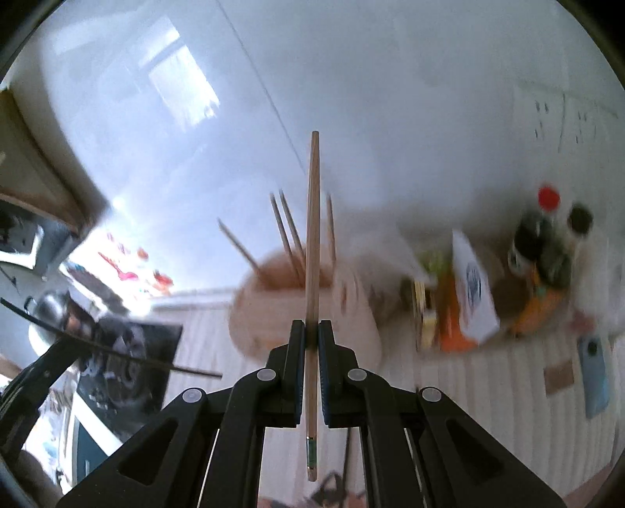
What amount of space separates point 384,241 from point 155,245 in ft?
1.565

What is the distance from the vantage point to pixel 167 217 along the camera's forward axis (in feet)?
1.287

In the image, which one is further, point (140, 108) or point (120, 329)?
point (120, 329)

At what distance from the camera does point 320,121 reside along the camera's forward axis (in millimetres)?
244

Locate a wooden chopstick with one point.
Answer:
(312, 242)

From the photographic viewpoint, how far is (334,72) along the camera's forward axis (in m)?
0.193

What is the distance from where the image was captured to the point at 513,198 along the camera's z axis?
264 mm

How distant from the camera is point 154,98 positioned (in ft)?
0.698

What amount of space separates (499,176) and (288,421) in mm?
368

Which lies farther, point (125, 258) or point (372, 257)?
point (125, 258)

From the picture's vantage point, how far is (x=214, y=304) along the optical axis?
1.867 feet

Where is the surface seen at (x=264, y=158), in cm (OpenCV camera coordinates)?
(-6.3, -14.2, 29.1)

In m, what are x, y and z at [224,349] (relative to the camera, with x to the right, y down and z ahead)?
(-0.196, 0.185, 0.490)

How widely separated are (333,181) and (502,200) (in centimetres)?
26.5

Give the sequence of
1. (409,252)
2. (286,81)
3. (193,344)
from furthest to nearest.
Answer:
(193,344)
(409,252)
(286,81)

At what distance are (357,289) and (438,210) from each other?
0.615ft

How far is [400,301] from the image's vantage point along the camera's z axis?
40.9 cm

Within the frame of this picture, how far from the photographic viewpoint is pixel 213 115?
0.795 ft

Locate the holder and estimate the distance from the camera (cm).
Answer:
(351, 309), 24.0 cm
